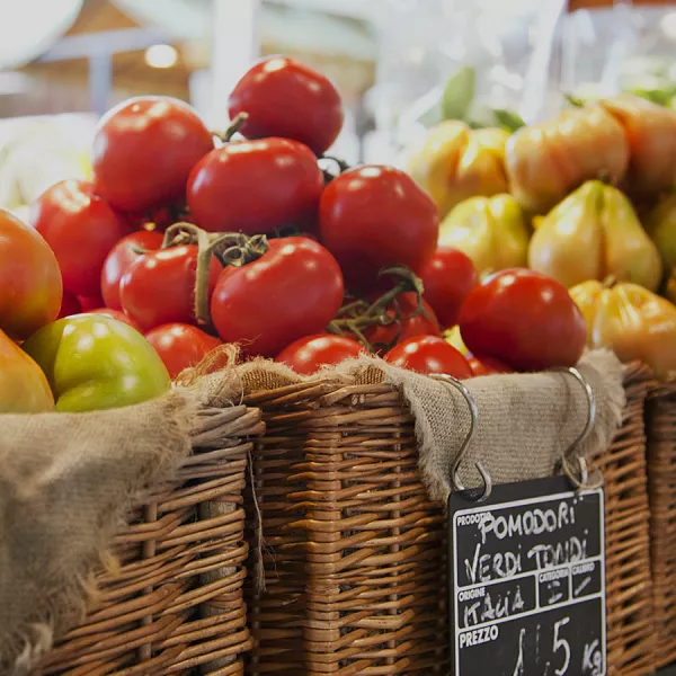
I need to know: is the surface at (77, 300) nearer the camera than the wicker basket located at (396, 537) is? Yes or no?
No
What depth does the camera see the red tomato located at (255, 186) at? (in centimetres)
81.7 cm
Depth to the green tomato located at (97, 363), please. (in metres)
0.630 m
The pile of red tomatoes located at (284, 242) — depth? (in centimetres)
78.1 cm
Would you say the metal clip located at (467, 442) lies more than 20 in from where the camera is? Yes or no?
Yes
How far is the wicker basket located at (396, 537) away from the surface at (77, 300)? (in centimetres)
30.1 cm
